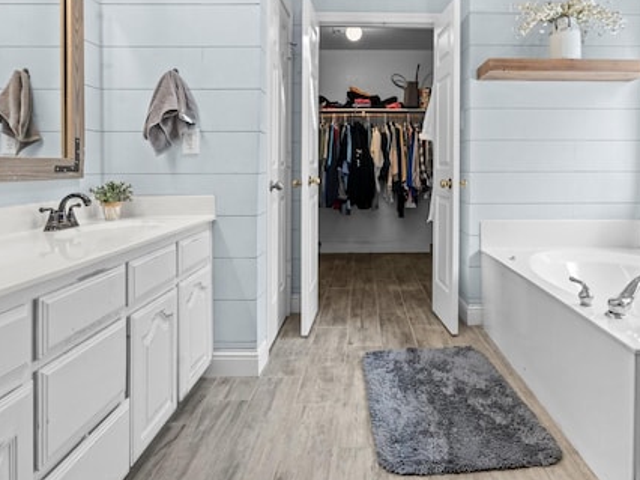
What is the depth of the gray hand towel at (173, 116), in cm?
240.4
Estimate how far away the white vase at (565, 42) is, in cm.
313.1
